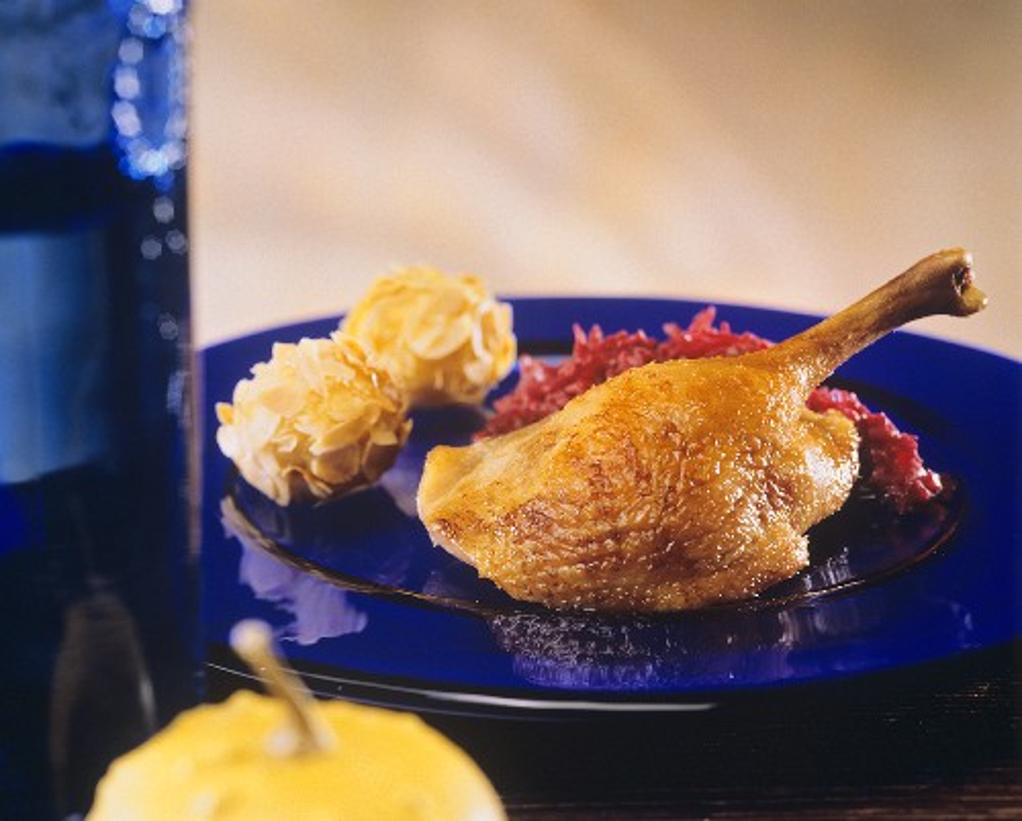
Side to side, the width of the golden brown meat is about 7.4 centimeters.
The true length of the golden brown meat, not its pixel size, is 17.2 centimeters.
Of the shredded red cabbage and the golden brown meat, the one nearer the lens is the golden brown meat.
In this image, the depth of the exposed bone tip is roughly 80.5 centimeters.
